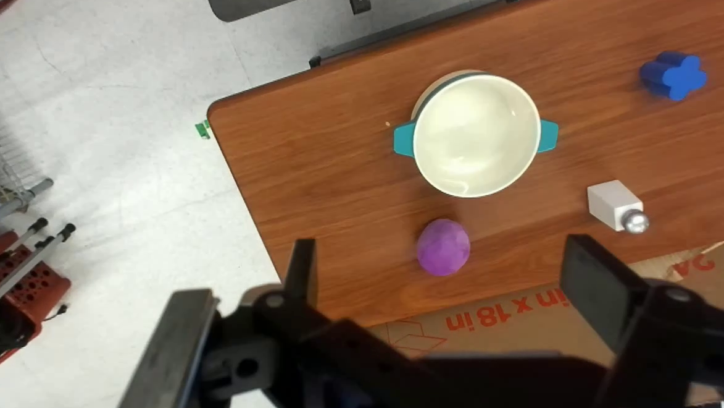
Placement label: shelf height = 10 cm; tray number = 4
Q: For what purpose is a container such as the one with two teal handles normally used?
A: Cooking or holding food
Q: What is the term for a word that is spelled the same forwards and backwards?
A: A palindrome
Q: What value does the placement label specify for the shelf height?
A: The specified shelf height is 10 cm.
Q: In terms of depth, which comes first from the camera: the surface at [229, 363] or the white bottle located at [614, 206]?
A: the surface at [229, 363]
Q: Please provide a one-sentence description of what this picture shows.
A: A dark gripper is positioned above a wooden table holding a pale pot with teal handles, a purple round object, a blue flower-shaped block and a white bottle-like object with a silver top, with printed cardboard nearby.
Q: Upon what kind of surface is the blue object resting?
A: A brown wooden tabletop
